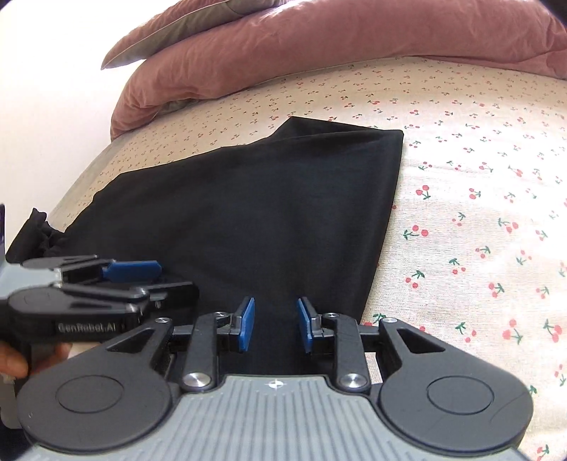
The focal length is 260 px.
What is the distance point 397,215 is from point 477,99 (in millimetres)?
271

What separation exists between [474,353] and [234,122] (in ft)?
1.543

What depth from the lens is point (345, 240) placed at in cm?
18.7

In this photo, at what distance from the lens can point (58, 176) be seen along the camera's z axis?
3.302 feet

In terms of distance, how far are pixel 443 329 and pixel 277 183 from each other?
7.65 inches

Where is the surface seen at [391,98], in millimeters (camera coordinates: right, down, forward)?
(165, -205, 309)

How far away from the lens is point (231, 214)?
25.1 centimetres

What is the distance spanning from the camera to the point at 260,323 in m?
0.157

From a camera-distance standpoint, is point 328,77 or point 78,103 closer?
point 328,77

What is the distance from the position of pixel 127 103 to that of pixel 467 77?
900 millimetres

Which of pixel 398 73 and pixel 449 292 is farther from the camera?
pixel 398 73

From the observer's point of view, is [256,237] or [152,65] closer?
[256,237]

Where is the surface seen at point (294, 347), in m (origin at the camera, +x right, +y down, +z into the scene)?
(0.011, 0.059, 0.140)

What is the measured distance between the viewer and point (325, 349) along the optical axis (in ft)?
0.305

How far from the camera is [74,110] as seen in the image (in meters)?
0.994

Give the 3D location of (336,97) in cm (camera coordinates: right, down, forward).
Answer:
(9.5, -22.7, 36.0)

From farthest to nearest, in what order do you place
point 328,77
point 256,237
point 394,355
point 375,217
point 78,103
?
point 78,103
point 328,77
point 256,237
point 375,217
point 394,355

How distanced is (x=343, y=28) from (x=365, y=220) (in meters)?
0.427

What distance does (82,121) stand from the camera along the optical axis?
3.479ft

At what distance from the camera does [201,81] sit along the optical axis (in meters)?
0.531

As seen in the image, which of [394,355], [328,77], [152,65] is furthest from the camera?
[152,65]

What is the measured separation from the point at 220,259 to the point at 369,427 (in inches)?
7.59

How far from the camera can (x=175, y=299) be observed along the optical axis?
0.166 meters
